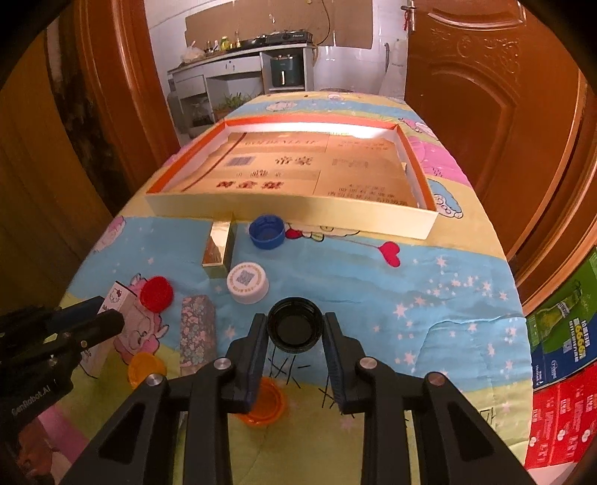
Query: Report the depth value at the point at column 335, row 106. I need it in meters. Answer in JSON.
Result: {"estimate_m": 0.458}
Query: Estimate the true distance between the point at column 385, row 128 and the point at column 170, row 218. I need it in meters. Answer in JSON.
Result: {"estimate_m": 0.340}
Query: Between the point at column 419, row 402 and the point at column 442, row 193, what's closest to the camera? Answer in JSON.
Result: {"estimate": "point at column 419, row 402"}
